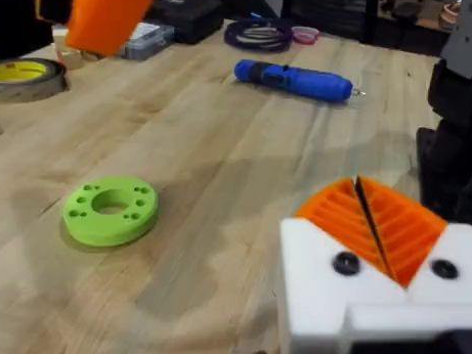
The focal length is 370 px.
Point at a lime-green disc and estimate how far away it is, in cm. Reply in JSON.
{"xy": [110, 209], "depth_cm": 38.7}
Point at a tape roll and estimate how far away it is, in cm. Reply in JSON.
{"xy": [18, 79], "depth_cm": 57.0}
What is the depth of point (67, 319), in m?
0.289
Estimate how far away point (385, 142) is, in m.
0.547
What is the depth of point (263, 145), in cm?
51.0
